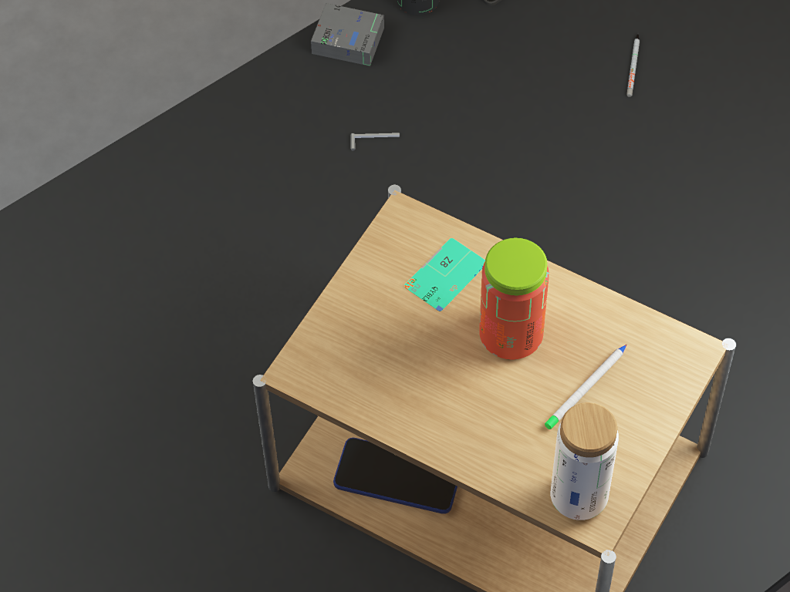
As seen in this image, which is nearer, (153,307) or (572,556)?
(572,556)

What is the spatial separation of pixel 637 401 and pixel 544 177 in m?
0.55

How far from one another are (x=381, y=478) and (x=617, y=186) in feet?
1.76

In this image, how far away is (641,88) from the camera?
267.2 centimetres

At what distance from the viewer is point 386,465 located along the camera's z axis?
234.3 centimetres

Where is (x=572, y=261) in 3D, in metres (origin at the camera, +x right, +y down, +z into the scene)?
(0.227, -0.044, 2.522)

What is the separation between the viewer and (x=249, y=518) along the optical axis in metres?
2.33

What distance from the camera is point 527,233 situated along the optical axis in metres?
2.55

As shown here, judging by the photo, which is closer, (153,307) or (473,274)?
(473,274)

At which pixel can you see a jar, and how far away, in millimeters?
[584,461], 1934 millimeters

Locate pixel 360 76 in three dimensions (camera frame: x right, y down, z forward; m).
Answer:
(-0.047, -0.300, 2.690)

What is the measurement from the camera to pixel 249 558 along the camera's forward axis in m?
2.30

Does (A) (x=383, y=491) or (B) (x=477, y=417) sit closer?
(B) (x=477, y=417)

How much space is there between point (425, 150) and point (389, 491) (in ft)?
1.70

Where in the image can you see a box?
(347, 34)

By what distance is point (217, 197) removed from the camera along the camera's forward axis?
2583 millimetres

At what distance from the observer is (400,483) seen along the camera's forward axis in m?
2.33

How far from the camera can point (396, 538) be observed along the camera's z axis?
230.0 centimetres

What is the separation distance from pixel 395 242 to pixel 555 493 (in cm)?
37.6
